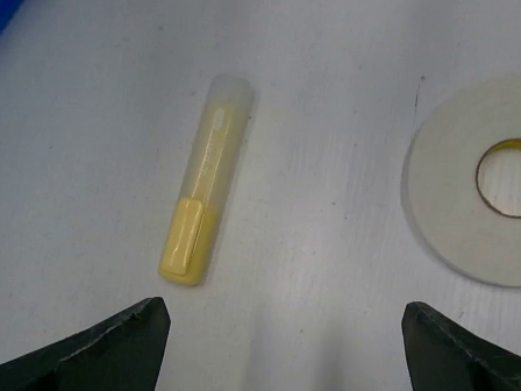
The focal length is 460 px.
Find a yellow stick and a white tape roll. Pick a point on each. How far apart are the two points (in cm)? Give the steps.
Yellow stick: at (205, 198), depth ≈ 24.2 cm
White tape roll: at (516, 180), depth ≈ 23.6 cm
Gap across the image ≈ 16.3 cm
Depth gap = 24.2 − 23.6 = 0.6 cm
Distance = √(gap across the image² + depth gap²) = √(16.3² + 0.6²) = 16.3 cm
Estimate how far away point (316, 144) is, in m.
0.253
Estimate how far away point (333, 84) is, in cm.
25.6
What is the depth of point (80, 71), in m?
0.276
